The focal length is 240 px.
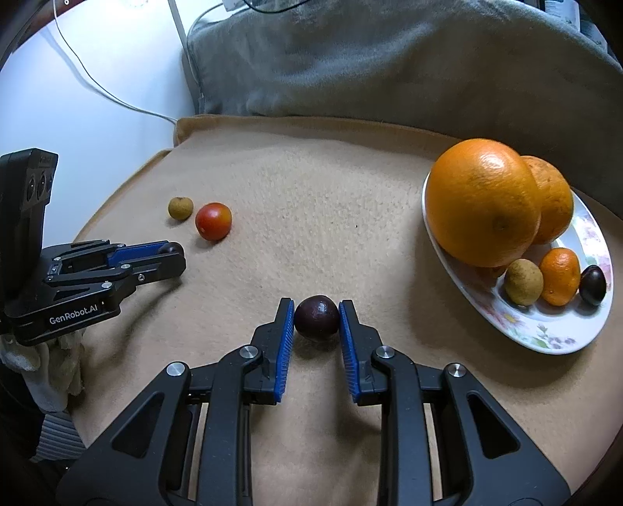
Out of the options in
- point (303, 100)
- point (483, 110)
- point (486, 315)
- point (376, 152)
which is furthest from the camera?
point (303, 100)

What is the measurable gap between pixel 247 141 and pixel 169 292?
0.724 feet

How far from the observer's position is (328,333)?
0.371 feet

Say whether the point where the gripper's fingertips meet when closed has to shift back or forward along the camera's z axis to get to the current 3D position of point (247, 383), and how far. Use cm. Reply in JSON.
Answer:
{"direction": "back", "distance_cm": 6.3}

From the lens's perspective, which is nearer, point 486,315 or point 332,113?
point 486,315

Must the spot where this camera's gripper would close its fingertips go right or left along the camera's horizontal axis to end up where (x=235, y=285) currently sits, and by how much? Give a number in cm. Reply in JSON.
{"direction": "left", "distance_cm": 5.5}

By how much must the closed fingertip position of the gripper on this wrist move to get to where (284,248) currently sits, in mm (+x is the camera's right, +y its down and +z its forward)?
(-22, -35, 44)

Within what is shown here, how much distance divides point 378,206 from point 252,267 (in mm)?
105

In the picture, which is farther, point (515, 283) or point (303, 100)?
point (303, 100)

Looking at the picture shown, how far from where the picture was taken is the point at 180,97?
32.9 cm

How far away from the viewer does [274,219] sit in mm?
194

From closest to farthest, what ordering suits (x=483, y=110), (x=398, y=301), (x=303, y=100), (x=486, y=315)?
(x=486, y=315) < (x=398, y=301) < (x=483, y=110) < (x=303, y=100)

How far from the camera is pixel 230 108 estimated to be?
1.100 feet

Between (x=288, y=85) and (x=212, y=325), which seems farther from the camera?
(x=288, y=85)

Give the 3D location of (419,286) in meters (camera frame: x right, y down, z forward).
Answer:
(0.065, 0.025, 0.135)

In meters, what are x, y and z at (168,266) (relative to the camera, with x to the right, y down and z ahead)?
(-0.105, 0.015, 0.152)

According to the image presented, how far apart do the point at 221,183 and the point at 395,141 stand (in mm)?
192

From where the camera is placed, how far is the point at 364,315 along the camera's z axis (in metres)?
0.131

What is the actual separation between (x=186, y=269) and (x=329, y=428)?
0.158m

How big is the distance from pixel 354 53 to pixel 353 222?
174mm

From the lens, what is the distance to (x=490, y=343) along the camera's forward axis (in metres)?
0.101

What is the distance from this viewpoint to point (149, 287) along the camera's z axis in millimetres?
171

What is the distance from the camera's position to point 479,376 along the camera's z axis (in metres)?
0.091

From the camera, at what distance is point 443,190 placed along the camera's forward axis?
8.9cm

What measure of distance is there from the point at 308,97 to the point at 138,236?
252 millimetres

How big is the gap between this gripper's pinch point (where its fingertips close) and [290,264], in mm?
45

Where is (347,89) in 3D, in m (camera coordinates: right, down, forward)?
(0.036, -0.161, 0.208)
